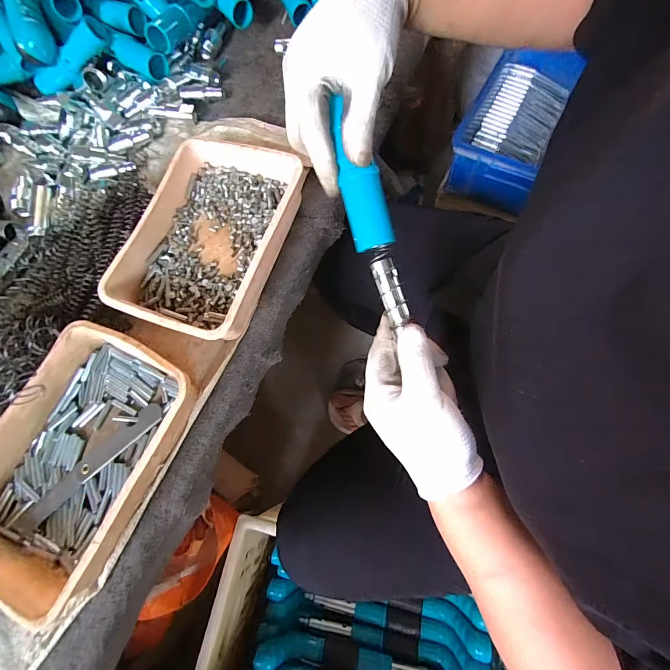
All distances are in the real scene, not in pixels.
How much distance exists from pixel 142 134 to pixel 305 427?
704 millimetres

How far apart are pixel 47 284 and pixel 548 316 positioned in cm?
44.2

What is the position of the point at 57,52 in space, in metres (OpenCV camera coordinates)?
(-0.342, -0.348, 0.424)

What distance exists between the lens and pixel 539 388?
0.212 m

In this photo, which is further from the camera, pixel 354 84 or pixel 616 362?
pixel 354 84

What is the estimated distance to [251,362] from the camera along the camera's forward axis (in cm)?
33.1

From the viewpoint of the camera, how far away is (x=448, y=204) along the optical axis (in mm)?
767

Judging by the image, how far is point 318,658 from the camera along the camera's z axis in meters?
0.613

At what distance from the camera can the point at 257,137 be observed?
15.41 inches

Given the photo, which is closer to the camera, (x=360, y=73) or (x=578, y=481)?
(x=578, y=481)

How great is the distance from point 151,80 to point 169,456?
0.448 metres

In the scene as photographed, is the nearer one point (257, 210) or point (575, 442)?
point (575, 442)

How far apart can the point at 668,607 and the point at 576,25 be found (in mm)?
374

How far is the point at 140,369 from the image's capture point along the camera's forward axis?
1.070 ft

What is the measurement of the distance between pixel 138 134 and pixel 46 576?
0.456 meters

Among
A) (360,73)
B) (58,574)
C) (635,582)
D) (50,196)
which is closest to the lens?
(635,582)

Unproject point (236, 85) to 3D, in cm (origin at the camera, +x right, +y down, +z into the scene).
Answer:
(-12.5, -31.9, 44.0)

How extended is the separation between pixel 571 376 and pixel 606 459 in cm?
4.6

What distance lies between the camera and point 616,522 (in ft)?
0.549

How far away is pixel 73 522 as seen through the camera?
0.965 ft

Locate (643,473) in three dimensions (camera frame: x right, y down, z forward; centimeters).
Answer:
(14.6, 6.6, 16.3)

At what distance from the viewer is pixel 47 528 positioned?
0.293 meters

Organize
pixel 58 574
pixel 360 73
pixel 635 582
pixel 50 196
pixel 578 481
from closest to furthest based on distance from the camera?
pixel 635 582 → pixel 578 481 → pixel 360 73 → pixel 58 574 → pixel 50 196
